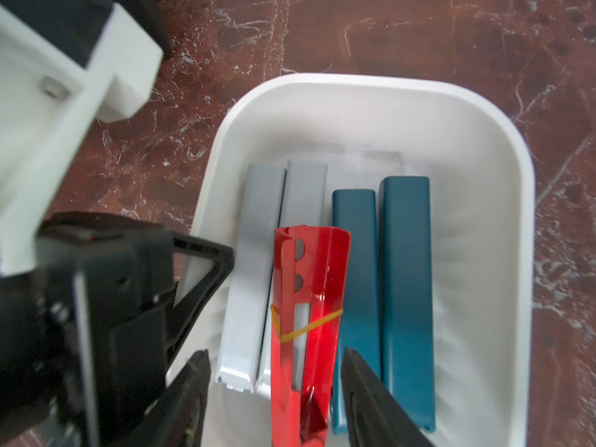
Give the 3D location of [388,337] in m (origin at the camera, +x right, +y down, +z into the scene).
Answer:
(0.051, 0.061, 0.152)

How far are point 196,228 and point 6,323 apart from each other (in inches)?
3.44

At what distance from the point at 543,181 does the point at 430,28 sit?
14.3 centimetres

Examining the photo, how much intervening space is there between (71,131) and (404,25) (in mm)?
258

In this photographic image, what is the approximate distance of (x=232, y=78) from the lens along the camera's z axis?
226 mm

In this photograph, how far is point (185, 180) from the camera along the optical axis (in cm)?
21.3

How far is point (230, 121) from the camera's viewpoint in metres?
0.149

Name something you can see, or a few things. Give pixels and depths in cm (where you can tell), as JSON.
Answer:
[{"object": "red pruning plier", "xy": [308, 270], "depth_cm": 14.8}, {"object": "yellow rubber band", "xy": [308, 328]}]

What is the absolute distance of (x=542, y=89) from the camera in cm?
20.8

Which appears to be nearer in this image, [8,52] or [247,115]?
[8,52]

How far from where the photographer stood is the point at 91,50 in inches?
2.90

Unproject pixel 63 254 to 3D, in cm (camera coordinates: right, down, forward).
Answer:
(-5.6, 0.7, 5.5)

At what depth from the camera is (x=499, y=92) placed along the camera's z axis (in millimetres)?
210

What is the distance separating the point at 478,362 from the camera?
0.148 m

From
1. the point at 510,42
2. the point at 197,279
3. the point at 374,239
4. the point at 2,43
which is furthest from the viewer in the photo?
the point at 510,42

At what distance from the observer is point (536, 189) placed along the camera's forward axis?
19.8 centimetres

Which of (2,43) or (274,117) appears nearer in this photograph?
(2,43)

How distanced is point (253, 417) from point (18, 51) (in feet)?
0.713
